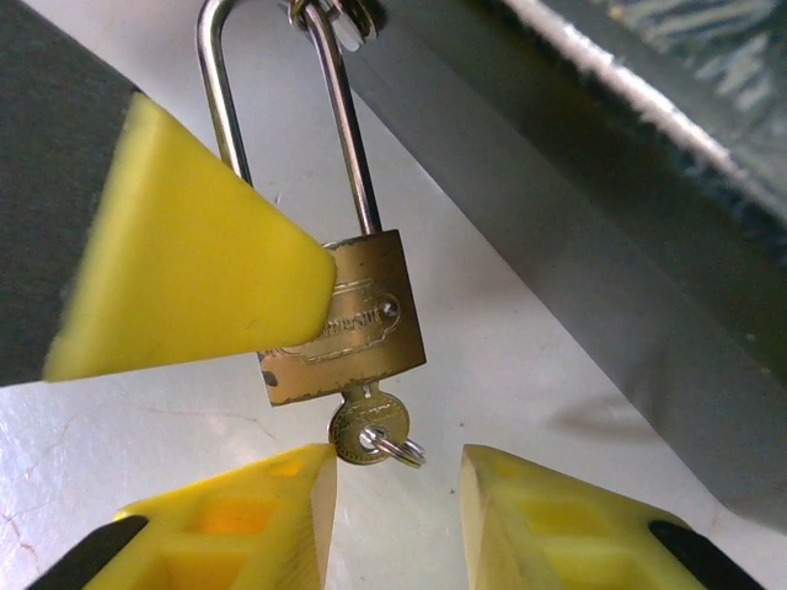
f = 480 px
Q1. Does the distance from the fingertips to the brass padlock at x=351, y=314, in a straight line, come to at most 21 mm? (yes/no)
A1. No

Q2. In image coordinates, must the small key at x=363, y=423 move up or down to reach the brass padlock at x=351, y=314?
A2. Up

